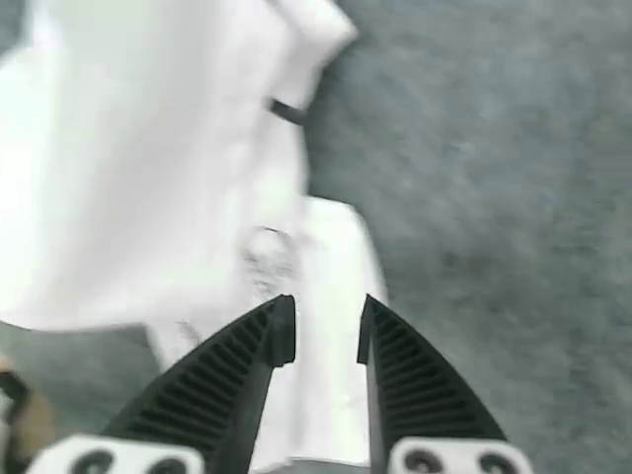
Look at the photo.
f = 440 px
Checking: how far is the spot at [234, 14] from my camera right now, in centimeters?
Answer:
15.5 cm
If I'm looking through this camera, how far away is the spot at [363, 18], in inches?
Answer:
6.4 in
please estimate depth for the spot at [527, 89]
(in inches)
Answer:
6.6 in
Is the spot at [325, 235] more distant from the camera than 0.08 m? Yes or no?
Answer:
yes
